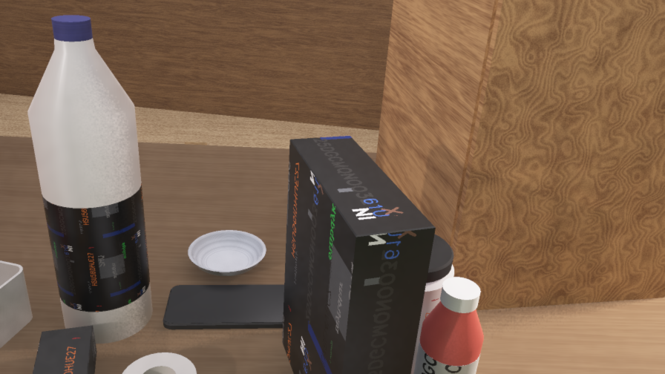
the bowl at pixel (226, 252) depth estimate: 735 millimetres
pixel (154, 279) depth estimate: 681 millimetres
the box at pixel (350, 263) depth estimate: 375 millimetres
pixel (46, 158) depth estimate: 495 millimetres
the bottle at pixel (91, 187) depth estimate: 505 millimetres
